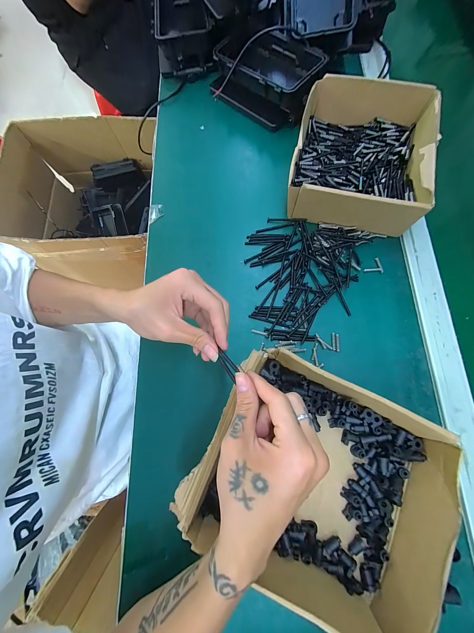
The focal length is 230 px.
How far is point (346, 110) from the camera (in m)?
0.32
